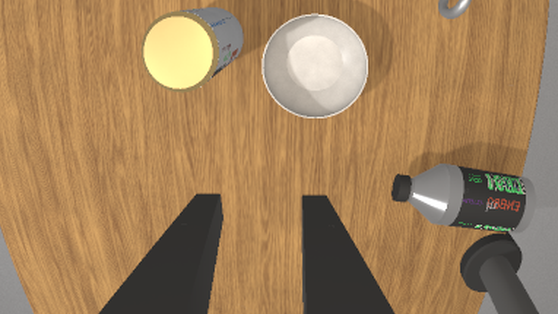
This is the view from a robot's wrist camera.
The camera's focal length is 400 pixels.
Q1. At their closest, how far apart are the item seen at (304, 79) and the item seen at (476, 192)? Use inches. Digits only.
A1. 4

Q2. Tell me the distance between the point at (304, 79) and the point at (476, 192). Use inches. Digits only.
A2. 9

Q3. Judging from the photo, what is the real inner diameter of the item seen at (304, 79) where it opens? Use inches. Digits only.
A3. 4

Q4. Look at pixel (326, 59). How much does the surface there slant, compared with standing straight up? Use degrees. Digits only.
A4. 90

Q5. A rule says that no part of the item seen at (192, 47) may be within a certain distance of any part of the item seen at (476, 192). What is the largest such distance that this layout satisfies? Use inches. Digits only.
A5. 8

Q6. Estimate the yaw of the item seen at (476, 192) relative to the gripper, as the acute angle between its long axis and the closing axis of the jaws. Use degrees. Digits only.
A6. 9

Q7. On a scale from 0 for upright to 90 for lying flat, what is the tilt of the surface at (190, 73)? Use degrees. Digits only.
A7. 90

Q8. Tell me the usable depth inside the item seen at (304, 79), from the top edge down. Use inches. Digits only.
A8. 1

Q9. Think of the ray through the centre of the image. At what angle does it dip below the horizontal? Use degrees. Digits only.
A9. 67

